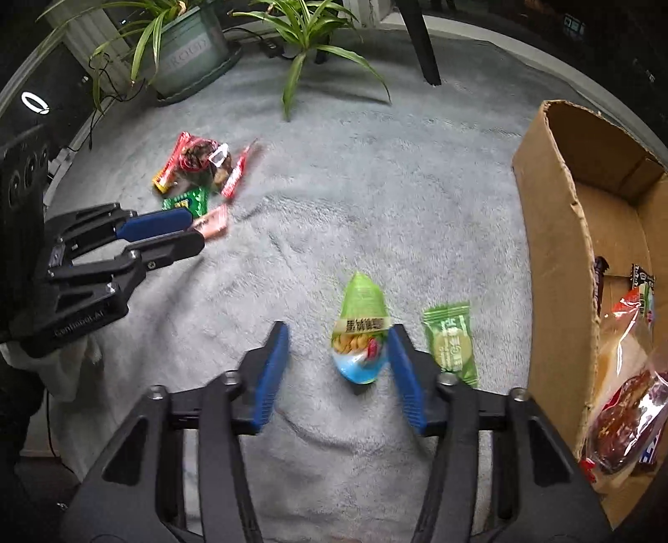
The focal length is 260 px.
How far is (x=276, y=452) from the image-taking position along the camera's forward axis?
11.3cm

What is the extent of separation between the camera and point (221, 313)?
5.73 inches

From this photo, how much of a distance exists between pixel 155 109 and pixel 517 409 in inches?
19.44

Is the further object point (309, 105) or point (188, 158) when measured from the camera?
point (309, 105)

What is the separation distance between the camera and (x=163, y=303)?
0.514 feet

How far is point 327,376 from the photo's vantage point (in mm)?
124

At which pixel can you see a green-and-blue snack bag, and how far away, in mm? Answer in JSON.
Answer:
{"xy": [360, 329], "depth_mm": 103}

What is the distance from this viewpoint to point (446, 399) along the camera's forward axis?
6.8 cm

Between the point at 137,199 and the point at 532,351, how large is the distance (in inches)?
13.73

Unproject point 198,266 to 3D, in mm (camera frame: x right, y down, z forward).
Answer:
(-94, 2, 160)

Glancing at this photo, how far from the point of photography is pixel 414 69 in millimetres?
190

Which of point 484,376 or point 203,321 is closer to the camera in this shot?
point 484,376

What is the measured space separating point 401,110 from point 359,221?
0.107m

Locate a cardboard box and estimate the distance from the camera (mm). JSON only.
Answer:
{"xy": [550, 233], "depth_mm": 91}

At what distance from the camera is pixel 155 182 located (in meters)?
0.184

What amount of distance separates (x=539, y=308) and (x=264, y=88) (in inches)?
11.74

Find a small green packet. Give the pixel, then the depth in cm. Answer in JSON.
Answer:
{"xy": [452, 342], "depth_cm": 11.5}

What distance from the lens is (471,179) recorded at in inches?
5.64

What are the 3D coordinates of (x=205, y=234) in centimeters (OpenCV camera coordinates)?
(-9.1, -2.1, 16.5)

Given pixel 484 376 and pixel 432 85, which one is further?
pixel 432 85
